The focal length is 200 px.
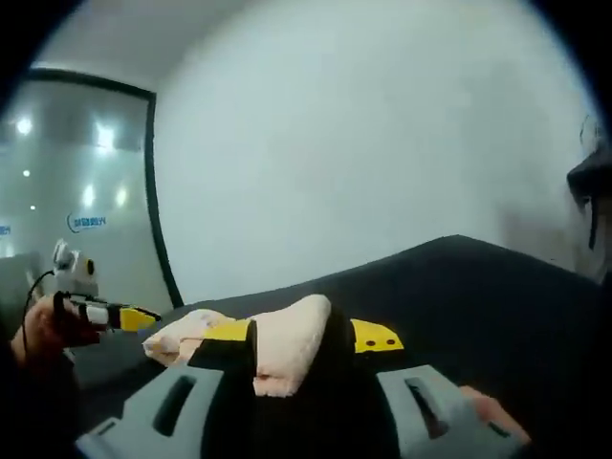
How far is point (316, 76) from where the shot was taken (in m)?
0.552

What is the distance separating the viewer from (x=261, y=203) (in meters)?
0.677

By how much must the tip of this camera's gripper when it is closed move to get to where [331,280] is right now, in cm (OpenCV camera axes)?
(5.7, 8.2, 39.5)

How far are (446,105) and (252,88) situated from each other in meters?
0.704

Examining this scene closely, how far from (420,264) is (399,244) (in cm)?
17.9

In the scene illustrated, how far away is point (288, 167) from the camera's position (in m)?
0.628

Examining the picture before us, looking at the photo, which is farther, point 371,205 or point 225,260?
point 225,260

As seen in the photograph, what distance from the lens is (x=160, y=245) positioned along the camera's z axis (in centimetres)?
92.7

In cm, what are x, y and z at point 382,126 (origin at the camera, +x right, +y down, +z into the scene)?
(22.2, -29.8, 50.4)

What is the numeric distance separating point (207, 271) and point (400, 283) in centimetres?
79.8

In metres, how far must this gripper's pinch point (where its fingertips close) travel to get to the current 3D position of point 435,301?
0.161

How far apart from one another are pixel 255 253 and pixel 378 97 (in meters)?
0.668

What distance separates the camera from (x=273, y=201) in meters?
0.659

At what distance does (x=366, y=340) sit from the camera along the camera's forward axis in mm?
82

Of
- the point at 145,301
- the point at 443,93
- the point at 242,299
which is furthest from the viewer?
the point at 145,301

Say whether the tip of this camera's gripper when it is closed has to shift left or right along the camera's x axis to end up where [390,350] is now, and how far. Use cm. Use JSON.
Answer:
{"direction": "right", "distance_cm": 2.6}

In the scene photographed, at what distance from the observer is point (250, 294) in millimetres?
730

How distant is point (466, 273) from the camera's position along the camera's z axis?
0.704 ft

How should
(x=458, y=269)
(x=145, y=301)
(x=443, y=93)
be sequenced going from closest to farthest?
(x=458, y=269), (x=443, y=93), (x=145, y=301)

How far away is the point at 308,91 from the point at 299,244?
521 millimetres

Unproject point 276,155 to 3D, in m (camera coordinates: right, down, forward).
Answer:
(-0.096, -0.246, 0.639)

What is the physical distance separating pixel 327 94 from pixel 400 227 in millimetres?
475

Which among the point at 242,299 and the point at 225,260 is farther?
the point at 225,260

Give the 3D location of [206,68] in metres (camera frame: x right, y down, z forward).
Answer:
(-0.553, -0.893, 0.750)

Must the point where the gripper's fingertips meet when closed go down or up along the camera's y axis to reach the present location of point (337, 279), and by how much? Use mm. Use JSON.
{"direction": "down", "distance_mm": 76}

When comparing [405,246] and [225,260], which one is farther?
[225,260]

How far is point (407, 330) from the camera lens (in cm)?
16.8
